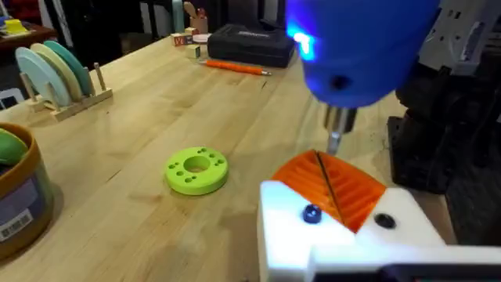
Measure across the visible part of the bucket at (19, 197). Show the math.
Real span ≈ 12.9 cm
Edges: (27, 128), (27, 247)
Apparent span = 247 - 128 = 119 px
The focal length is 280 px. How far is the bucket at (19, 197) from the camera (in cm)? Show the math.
Depth = focal length × real span / apparent span = 280 × 12.9 / 119 = 30.4 cm
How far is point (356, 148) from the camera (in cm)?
48.6
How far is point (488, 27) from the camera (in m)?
0.302
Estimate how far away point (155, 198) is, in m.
0.375
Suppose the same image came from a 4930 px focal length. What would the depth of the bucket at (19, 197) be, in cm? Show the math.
Depth = focal length × real span / apparent span = 4930 × 12.9 / 119 = 534.4 cm
